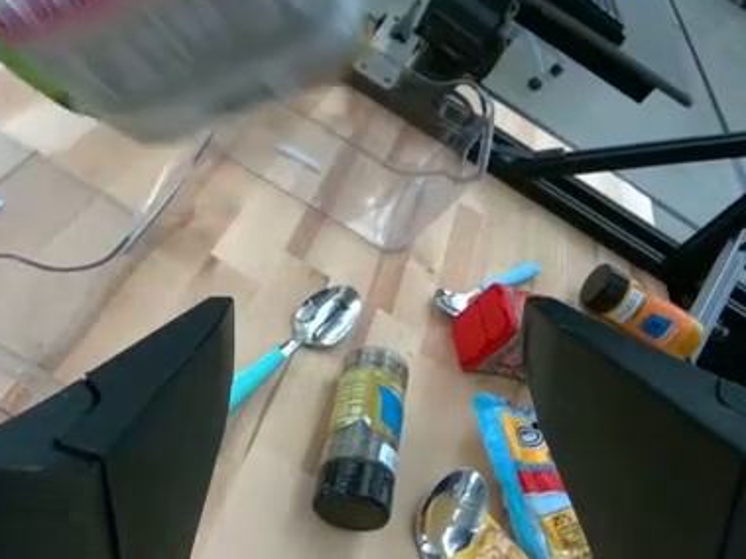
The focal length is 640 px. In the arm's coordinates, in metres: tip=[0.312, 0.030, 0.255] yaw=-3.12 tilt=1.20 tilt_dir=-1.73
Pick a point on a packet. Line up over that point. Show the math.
Packet: at (154, 18)
Spot straight below the gripper: below the image
Gap right in the image ≈ -0.058 m
Gap up in the image ≈ 0.143 m
Image right, in the arm's axes = (cos(yaw), sin(yaw)) = (cos(-3.12), sin(-3.12)) = (-1.000, -0.022)
Image up, in the arm's axes = (-sin(yaw), cos(yaw)) = (0.022, -1.000)
Move = gap right × image right + gap up × image up = -0.058 × (-1.000, -0.022) + 0.143 × (0.022, -1.000) = (0.061, -0.142) m
Goal = tip + move = (0.312, 0.030) + (0.061, -0.142) = (0.373, -0.112) m
Length of the move = √(0.061² + (-0.142)²) = 0.155 m
Lined up to begin with (within 0.02 m)? 0.155 ≥ 0.02, so no
